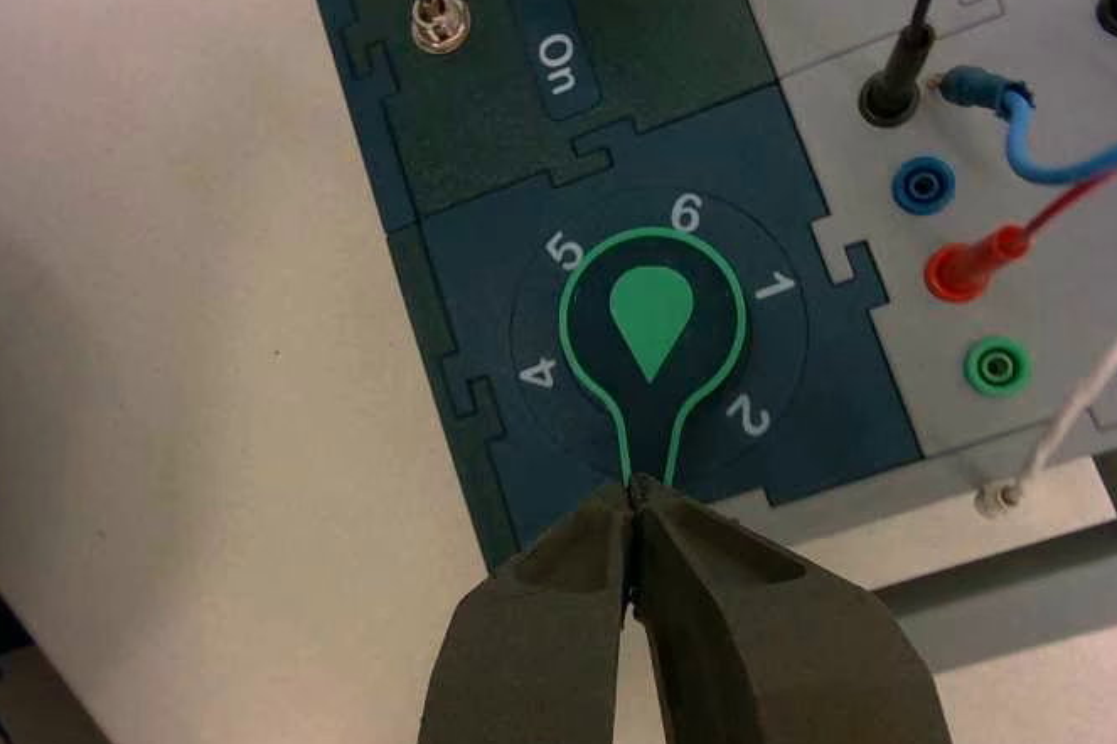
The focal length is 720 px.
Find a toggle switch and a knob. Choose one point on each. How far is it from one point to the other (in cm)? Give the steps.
Toggle switch: at (442, 21), depth ≈ 18.8 cm
Knob: at (652, 324), depth ≈ 15.7 cm
Offset across the image ≈ 9.8 cm
Depth offset = 18.8 − 15.7 = 3.1 cm
Straight-line distance = √(offset across the image² + depth offset²) = √(9.8² + 3.1²) = 10.3 cm
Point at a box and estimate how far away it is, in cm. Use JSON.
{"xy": [619, 132], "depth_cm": 18.3}
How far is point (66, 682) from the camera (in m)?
0.30
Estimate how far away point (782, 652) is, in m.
0.07
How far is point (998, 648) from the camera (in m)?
0.16
